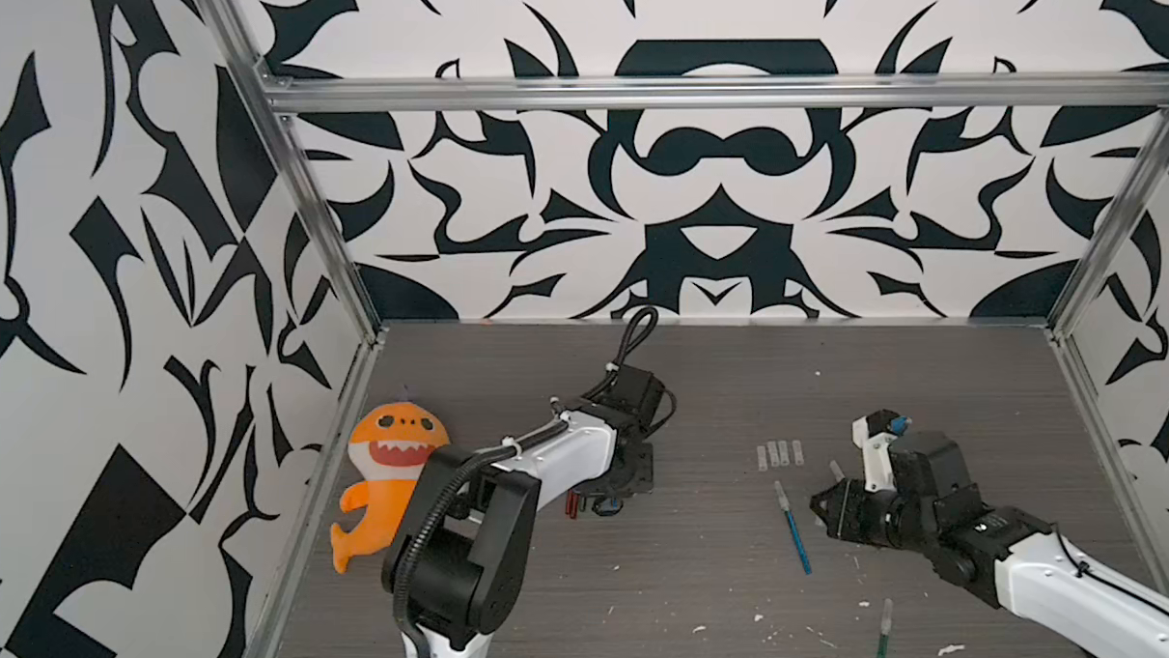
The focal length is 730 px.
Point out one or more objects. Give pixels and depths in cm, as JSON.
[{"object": "green knife", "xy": [886, 623], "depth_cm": 89.7}, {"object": "blue knife", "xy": [798, 543], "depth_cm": 97.6}, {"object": "orange shark plush toy", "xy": [389, 447], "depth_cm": 95.9}]
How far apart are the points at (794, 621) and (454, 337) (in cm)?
74.4
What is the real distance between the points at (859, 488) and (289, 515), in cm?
79.8
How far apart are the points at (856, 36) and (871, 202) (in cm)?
25.1
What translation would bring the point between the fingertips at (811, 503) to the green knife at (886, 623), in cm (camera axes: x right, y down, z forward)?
9.7, 15.0, 2.6
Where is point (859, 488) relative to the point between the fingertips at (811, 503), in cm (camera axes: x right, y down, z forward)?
3.4, -3.0, -9.7
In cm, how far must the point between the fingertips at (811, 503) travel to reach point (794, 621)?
15.7
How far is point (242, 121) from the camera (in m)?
0.938
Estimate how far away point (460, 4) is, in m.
0.875
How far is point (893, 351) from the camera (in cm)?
122.4
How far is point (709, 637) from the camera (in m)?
0.897
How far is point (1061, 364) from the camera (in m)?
1.223
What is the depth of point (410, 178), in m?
1.061
